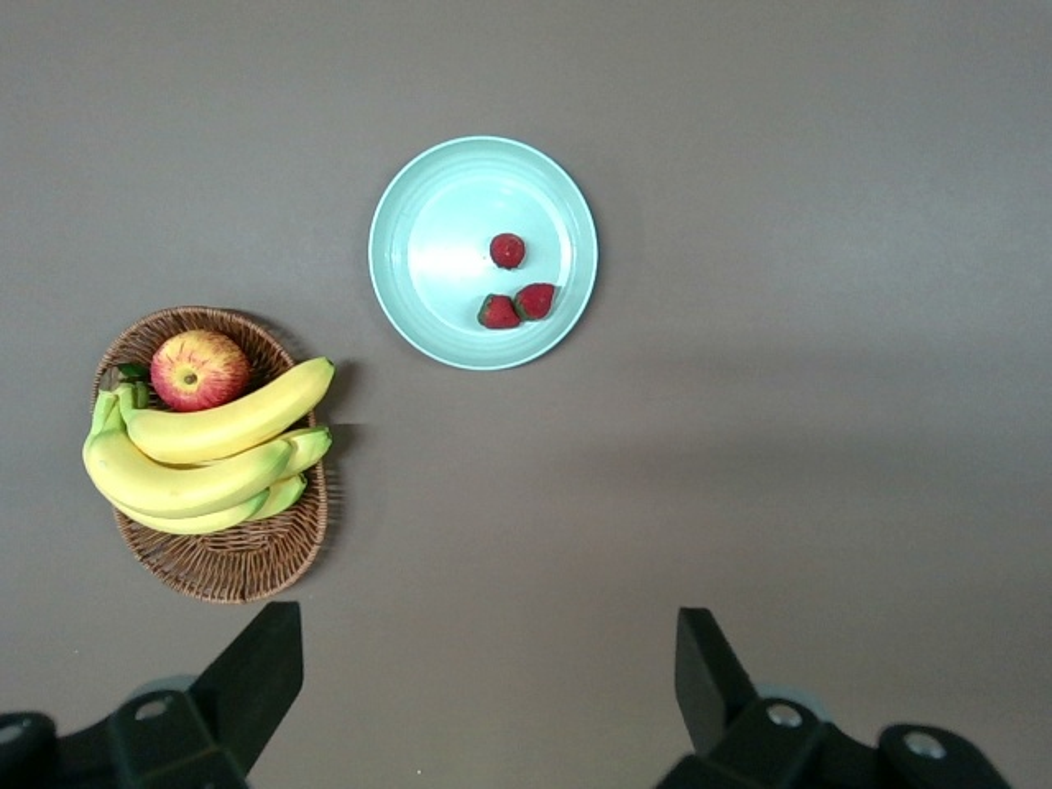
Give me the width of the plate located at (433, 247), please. 199 mm.
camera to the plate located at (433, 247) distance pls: 567 mm.
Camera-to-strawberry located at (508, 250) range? 544 mm.
